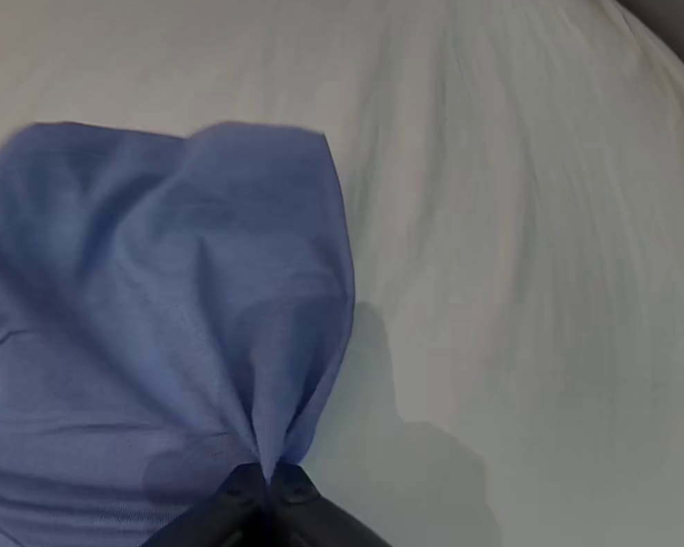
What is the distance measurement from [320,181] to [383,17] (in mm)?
184

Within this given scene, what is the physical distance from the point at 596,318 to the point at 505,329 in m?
0.059

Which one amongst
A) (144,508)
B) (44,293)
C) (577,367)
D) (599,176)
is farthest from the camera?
(599,176)

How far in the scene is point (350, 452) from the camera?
120 mm

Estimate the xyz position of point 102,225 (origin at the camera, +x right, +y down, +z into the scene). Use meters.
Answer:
(-0.094, -0.021, 0.136)

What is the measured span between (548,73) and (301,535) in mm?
346

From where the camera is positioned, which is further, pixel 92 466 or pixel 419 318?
pixel 419 318

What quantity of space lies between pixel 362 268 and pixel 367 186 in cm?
4.2

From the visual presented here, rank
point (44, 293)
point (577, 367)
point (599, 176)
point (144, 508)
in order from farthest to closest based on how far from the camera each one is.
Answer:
point (599, 176) → point (577, 367) → point (44, 293) → point (144, 508)

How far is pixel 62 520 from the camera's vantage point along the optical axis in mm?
90

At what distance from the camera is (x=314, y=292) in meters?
0.139

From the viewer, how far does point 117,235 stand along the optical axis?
0.445ft

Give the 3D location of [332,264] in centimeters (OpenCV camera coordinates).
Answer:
(-0.3, -0.3, 14.6)

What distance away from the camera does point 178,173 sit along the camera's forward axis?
0.151 metres

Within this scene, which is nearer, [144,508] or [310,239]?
[144,508]

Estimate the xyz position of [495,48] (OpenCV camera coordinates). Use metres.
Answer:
(0.127, -0.177, 0.269)

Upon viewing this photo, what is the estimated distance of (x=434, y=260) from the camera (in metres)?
0.160

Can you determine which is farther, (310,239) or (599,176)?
(599,176)

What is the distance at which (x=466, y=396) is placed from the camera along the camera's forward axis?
0.137 metres

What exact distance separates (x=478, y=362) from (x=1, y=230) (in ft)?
0.669

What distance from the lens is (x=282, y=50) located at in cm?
21.2

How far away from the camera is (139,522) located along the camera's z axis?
3.83 inches

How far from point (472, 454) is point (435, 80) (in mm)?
206
